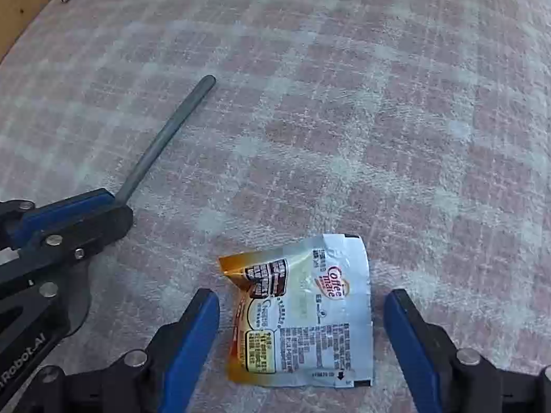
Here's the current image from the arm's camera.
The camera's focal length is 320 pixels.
**Question:** If this photo were flipped top-to-bottom, would the handle @ x=174, y=129 appear to the left or right of the Coffee-mate sachet @ x=305, y=312?
**Answer:** left

**Question:** If a spotlight sweeping sideways lit the handle @ x=174, y=129 first and then the Coffee-mate sachet @ x=305, y=312, which way was it moving, left or right?
**Answer:** right

**Question:** If you slide a card upward over the picture from the bottom, which of the handle @ x=174, y=129 or the Coffee-mate sachet @ x=305, y=312 disappears later?
**Answer:** the handle

